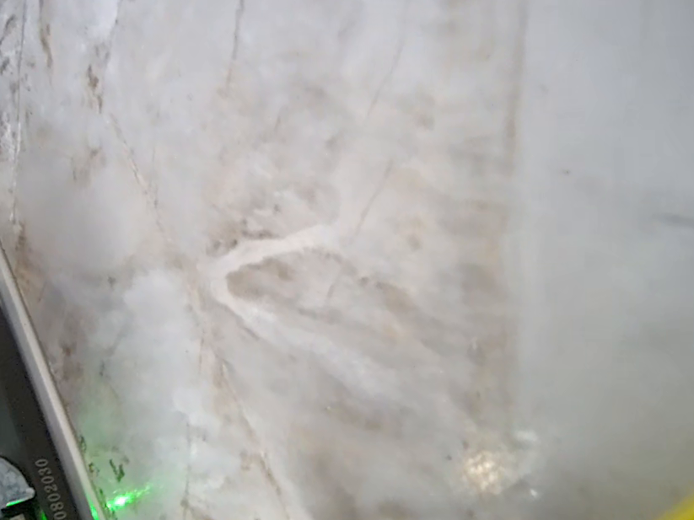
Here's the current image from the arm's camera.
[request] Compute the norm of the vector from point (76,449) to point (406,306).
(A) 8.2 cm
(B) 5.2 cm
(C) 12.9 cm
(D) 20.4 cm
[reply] C
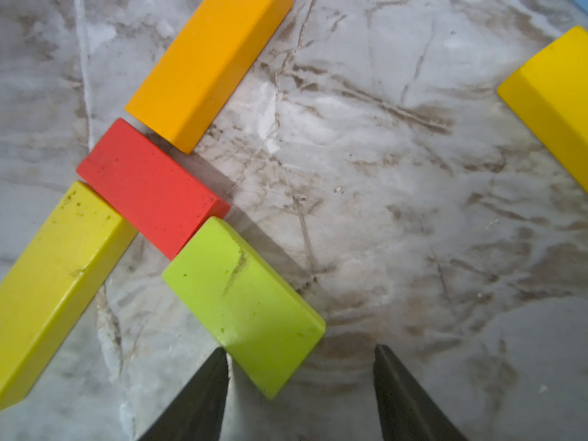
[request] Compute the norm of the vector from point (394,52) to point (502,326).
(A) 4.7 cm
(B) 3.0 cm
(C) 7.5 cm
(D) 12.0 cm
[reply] D
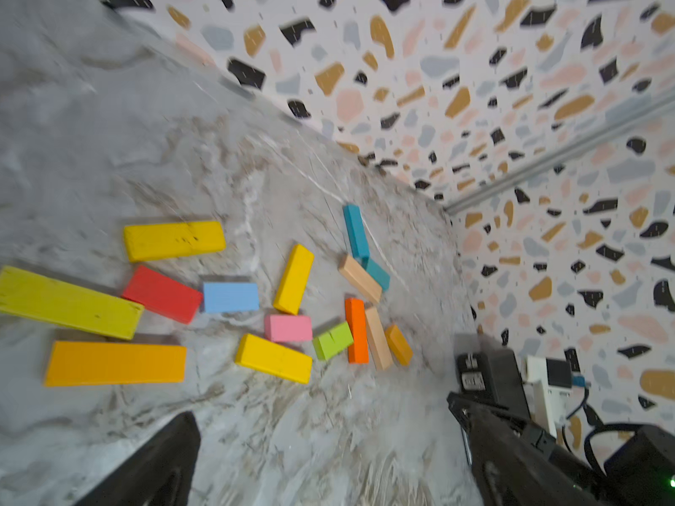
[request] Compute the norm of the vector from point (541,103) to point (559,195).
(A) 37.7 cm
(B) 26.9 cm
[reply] B
